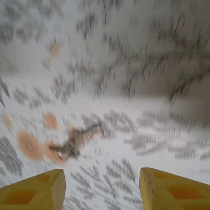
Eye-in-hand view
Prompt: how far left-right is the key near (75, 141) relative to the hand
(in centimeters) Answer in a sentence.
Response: The side offset from the fingertips to the key near (75, 141) works out to 2.4 cm left.

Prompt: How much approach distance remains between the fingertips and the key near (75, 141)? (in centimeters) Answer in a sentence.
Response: Along where the gripper points, the separation between its tips and the key near (75, 141) is 7.0 cm.

